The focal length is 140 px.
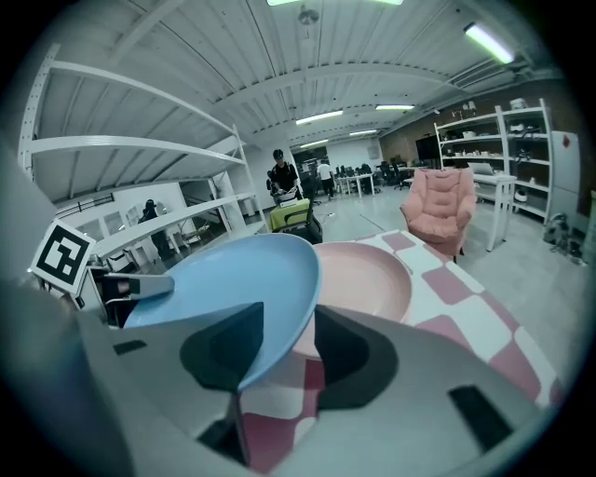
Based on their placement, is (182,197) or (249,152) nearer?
(182,197)

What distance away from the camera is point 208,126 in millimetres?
1091

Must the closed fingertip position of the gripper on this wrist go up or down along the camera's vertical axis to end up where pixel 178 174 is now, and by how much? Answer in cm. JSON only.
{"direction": "up", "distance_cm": 67.4}

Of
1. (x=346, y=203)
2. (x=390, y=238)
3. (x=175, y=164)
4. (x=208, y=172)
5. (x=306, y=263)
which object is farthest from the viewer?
(x=346, y=203)

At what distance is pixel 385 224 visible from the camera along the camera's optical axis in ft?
6.924

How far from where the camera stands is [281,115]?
3.002 m

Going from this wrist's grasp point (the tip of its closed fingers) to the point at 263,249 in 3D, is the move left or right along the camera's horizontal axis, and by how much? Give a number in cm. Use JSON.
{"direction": "left", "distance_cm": 2.8}

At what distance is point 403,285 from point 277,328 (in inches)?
7.22

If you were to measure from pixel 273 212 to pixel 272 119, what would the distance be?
115.21 inches

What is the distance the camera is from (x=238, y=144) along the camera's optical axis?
5.195 feet

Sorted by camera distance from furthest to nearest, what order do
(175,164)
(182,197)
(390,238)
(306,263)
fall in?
(182,197)
(175,164)
(390,238)
(306,263)

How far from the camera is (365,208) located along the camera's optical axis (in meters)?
3.165

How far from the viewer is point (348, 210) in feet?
11.042

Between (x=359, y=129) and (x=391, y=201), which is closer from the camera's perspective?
(x=391, y=201)

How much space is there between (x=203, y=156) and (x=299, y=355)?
129.1cm

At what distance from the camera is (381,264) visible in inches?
9.15

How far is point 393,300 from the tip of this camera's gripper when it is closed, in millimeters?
168

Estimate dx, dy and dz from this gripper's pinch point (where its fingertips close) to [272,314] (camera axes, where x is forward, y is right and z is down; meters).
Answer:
(0.013, -0.009, 0.017)

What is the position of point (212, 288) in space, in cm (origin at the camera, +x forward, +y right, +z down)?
(17.9, -11.0, 7.1)

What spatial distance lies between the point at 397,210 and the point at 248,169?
2.941 m

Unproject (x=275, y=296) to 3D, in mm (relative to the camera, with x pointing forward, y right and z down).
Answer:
(133, -15, 58)

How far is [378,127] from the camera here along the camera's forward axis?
4284 mm

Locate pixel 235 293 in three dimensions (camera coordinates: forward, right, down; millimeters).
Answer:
(154, -65, 66)

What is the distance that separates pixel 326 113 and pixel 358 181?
229.6 centimetres

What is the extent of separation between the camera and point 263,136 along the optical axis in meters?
3.906

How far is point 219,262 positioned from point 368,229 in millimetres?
2386

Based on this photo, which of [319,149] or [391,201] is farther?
[319,149]
